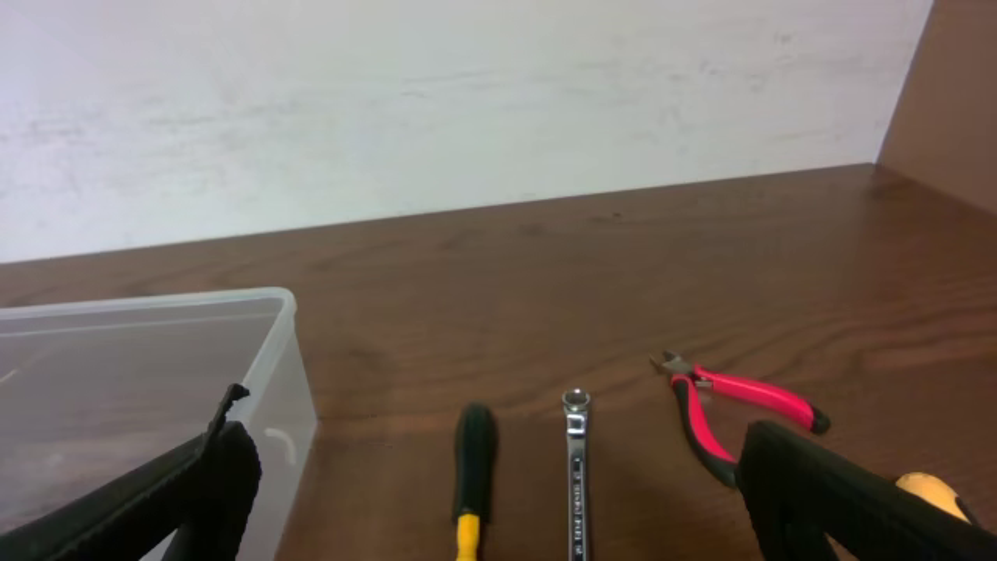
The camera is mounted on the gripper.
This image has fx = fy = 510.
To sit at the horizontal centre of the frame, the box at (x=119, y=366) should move right.
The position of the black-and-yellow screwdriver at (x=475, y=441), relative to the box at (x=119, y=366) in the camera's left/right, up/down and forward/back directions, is 21.6 cm right, 4.4 cm down and 0.2 cm back.
